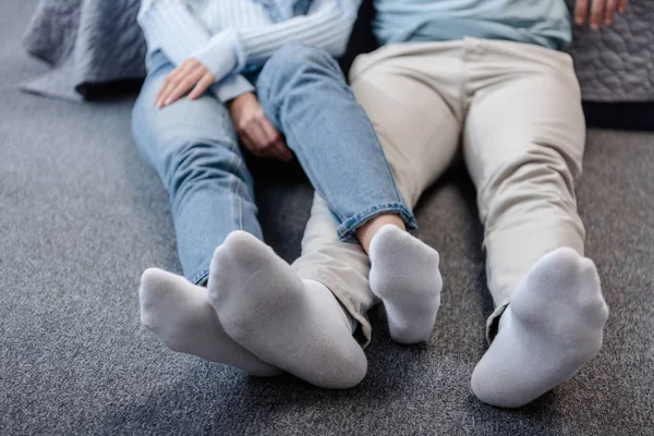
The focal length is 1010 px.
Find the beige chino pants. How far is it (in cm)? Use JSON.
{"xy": [494, 143], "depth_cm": 181.5}
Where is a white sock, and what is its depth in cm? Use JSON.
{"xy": [544, 331], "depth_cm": 140.1}
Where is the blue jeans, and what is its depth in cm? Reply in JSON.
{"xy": [223, 169], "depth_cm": 177.8}
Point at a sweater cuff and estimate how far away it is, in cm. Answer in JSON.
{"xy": [221, 55], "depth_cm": 193.2}
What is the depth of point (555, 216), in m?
1.634
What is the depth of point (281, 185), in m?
2.031
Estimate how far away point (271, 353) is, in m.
1.450
